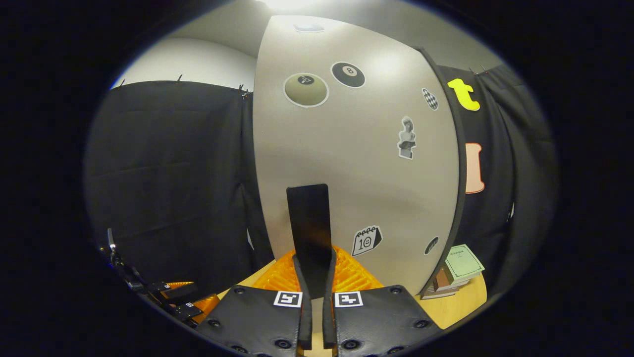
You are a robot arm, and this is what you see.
What's the z-distance of the cabinet door @ (x=357, y=163) from the camera? Use a full sentence. Answer: Relative to the camera, the cabinet door @ (x=357, y=163) sits at a depth of 16.0 cm.
What depth does the camera see the surface at (x=301, y=240) at? Use a full sentence. Answer: The distance from the camera to the surface at (x=301, y=240) is 11.8 cm.
Is the surface at (x=359, y=122) or the surface at (x=319, y=265) the nearer one? Use a full sentence. Answer: Of the surface at (x=359, y=122) and the surface at (x=319, y=265), the lower depth value goes to the surface at (x=319, y=265).
Say how far the cabinet door @ (x=357, y=163) is from the surface at (x=338, y=259). Use a full sentence. Answer: The segment joining the cabinet door @ (x=357, y=163) and the surface at (x=338, y=259) has a length of 10.6 cm.
distance the surface at (x=320, y=110) and the surface at (x=319, y=265)
Use a full sentence. Answer: Measured point to point, the surface at (x=320, y=110) and the surface at (x=319, y=265) are 16.6 cm apart.
Distance to the surface at (x=320, y=110) exceeds distance to the surface at (x=338, y=259) by how much? Use a full sentence. Answer: The offset in depth of the surface at (x=320, y=110) relative to the surface at (x=338, y=259) is 2.9 cm.
